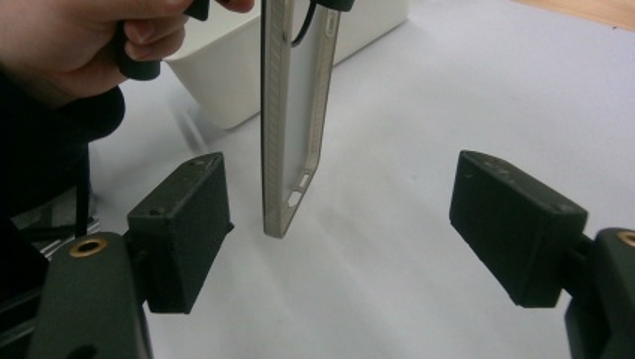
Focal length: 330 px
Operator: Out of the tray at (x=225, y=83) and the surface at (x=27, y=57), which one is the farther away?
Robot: tray at (x=225, y=83)
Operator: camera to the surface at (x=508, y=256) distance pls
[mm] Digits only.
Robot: 82
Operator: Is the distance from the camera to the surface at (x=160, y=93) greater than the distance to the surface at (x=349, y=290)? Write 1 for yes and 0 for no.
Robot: 1
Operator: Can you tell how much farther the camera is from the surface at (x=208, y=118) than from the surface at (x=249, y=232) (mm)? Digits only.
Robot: 71
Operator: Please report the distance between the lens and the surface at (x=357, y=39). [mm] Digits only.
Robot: 361
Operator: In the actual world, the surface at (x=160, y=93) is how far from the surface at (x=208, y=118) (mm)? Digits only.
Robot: 139
